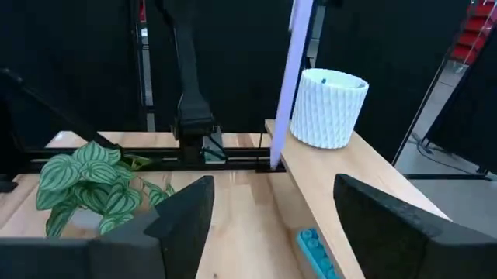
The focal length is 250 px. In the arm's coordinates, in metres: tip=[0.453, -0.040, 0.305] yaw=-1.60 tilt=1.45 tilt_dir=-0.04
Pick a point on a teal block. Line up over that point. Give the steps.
Teal block: at (318, 252)
Going straight down, the gripper lands: below the picture
Gap right in the picture ≈ 0.133 m
Gap up in the picture ≈ 0.200 m
Picture right, in the arm's axes = (cos(yaw), sin(yaw)) = (cos(-1.60), sin(-1.60)) = (-0.029, -1.000)
Picture up, in the arm's axes = (-sin(yaw), cos(yaw)) = (1.000, -0.029)
Move = gap right × picture right + gap up × picture up = 0.133 × (-0.029, -1.000) + 0.200 × (1.000, -0.029) = (0.196, -0.139) m
New position = tip + move = (0.453, -0.040) + (0.196, -0.139) = (0.649, -0.179) m
Length of the move = √(0.196² + (-0.139)²) = 0.240 m
Already lined up (within 0.02 m)? 0.240 ≥ 0.02, so no
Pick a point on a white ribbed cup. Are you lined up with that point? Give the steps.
White ribbed cup: at (328, 108)
Going straight down, the gripper lands: below the picture
Gap right in the picture ≈ 0.133 m
Gap up in the picture ≈ 0.318 m
Picture right, in the arm's axes = (cos(yaw), sin(yaw)) = (cos(-1.60), sin(-1.60)) = (-0.029, -1.000)
Picture up, in the arm's axes = (-sin(yaw), cos(yaw)) = (1.000, -0.029)
Move = gap right × picture right + gap up × picture up = 0.133 × (-0.029, -1.000) + 0.318 × (1.000, -0.029) = (0.314, -0.142) m
New position = tip + move = (0.453, -0.040) + (0.314, -0.142) = (0.767, -0.182) m
Length of the move = √(0.314² + (-0.142)²) = 0.345 m
Lined up (within 0.02 m)? 0.345 ≥ 0.02, so no
